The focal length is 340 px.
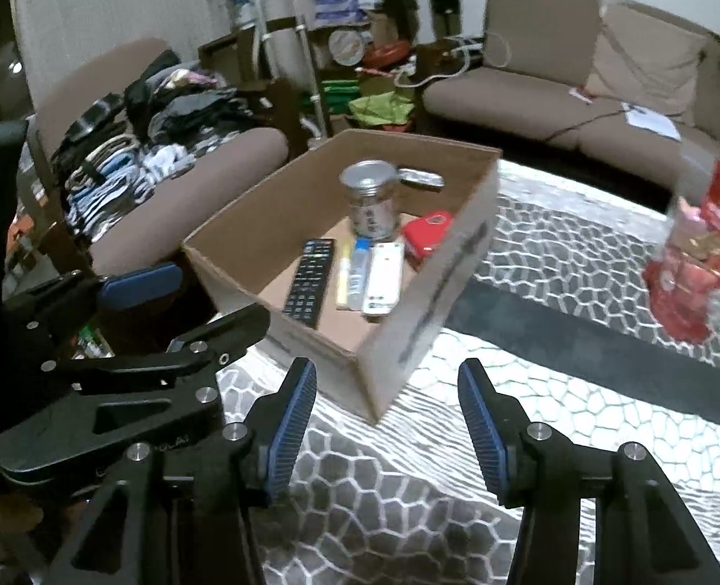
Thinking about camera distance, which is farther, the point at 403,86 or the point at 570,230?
the point at 403,86

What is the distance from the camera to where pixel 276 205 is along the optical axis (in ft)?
1.557

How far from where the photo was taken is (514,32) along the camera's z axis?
112.2cm

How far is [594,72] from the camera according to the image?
3.125 feet

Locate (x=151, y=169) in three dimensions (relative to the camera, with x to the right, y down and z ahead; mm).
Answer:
(-654, -370, 861)

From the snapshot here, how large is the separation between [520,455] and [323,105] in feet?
5.180

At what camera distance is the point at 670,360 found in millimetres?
311

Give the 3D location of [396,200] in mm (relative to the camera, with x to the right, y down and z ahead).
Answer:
(55, -140, 502)

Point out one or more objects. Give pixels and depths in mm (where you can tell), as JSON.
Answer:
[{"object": "cardboard box", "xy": [442, 279], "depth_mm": 345}, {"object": "black remote", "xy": [310, 282], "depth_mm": 489}, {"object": "white remote", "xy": [387, 276], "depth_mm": 471}, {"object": "metal-lidded jar", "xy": [374, 202], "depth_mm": 484}, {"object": "blue-capped tube", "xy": [358, 268], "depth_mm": 489}, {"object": "red square case", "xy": [429, 235]}]

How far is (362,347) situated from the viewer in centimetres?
25.2

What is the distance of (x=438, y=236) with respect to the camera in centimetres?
44.8

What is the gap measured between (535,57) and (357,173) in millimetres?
1346

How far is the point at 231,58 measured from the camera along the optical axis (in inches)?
43.23

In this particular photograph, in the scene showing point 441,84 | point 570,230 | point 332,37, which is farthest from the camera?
point 332,37

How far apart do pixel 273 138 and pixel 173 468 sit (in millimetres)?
1094

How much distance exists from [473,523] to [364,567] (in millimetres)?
116

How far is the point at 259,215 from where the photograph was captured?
456mm

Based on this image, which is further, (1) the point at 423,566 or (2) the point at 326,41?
(2) the point at 326,41
